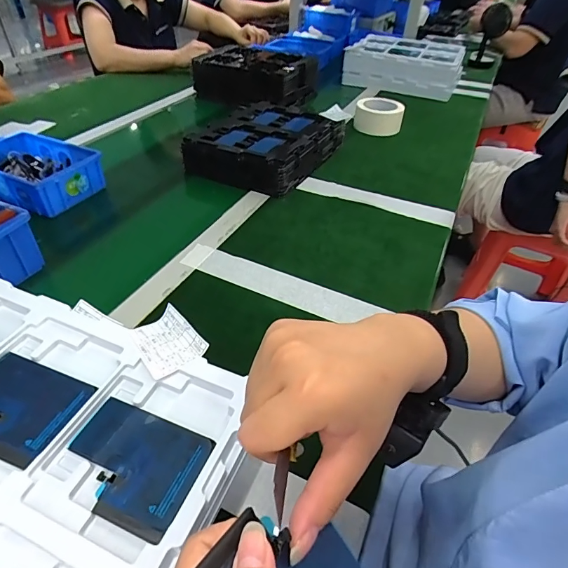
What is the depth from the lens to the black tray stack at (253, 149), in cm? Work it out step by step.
Edges: (184, 136), (317, 169)
Actual size across the line of sight ≈ 27.3 cm
Apparent size = √((317 - 184)² + (169 - 136)²) = 137 px
Focal length ≈ 400 px
Depth = focal length · actual size / apparent size = 400 · 27.3 / 137 = 79.7 cm
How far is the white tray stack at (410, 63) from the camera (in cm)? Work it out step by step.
Edges: (344, 54), (462, 74)
Actual size across the line of sight ≈ 37.8 cm
Apparent size = √((462 - 344)² + (74 - 54)²) = 120 px
Depth = focal length · actual size / apparent size = 400 · 37.8 / 120 = 126.0 cm
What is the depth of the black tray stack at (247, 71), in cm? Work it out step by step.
Edges: (192, 75), (318, 76)
Actual size across the line of sight ≈ 34.9 cm
Apparent size = √((318 - 192)² + (76 - 75)²) = 126 px
Depth = focal length · actual size / apparent size = 400 · 34.9 / 126 = 110.8 cm
